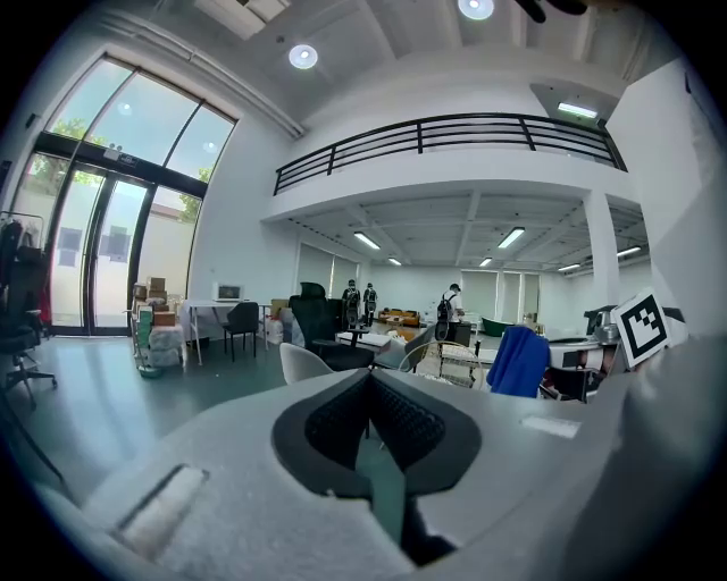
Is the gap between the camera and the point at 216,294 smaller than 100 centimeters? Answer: No
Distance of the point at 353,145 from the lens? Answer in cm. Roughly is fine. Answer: The depth is 231 centimeters.
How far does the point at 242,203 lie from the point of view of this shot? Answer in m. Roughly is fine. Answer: Maybe 2.65 meters.
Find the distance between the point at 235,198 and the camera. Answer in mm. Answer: Its depth is about 2506 millimeters.
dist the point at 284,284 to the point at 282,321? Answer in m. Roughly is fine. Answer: Looks like 0.87 meters.
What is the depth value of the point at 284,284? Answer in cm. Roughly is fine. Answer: Roughly 378 centimeters.
